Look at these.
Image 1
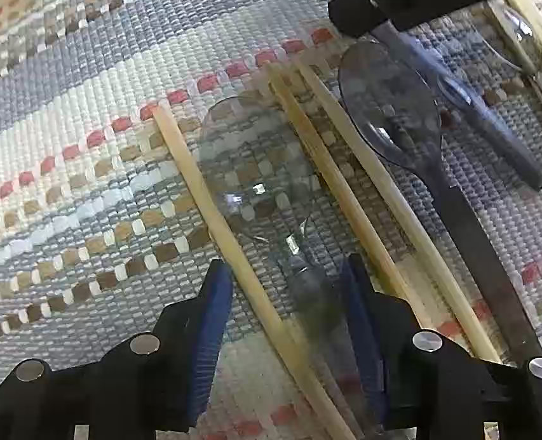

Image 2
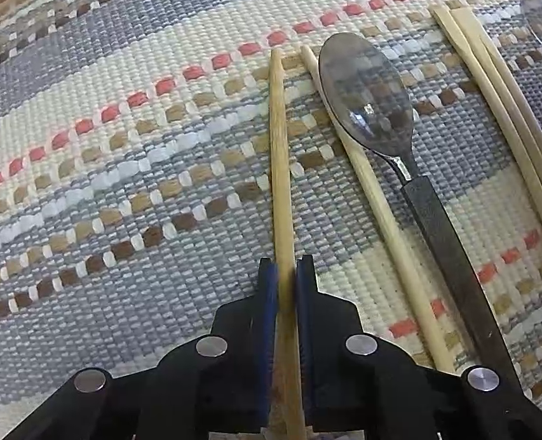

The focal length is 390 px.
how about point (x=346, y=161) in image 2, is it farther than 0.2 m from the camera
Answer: No
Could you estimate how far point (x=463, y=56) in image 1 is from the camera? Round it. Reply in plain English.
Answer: The z-distance from the camera to point (x=463, y=56) in image 1 is 0.14 m.
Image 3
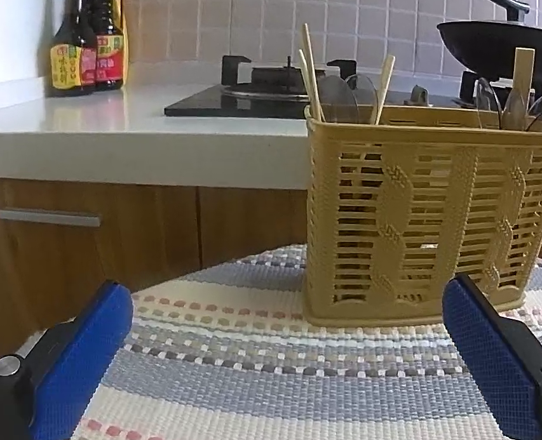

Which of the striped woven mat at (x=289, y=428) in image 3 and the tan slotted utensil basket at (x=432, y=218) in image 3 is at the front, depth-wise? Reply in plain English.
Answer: Of the striped woven mat at (x=289, y=428) in image 3 and the tan slotted utensil basket at (x=432, y=218) in image 3, the shallower in depth is the striped woven mat.
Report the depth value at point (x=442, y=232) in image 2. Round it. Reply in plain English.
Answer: Along the camera's viewing axis, point (x=442, y=232) in image 2 is 0.13 m out.
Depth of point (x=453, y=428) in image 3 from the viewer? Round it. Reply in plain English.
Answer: The estimated depth of point (x=453, y=428) in image 3 from the camera is 0.18 m.
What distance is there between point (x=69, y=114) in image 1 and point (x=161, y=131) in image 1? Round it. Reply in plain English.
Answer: Taking depth into account, point (x=69, y=114) in image 1 and point (x=161, y=131) in image 1 are 0.05 m apart.
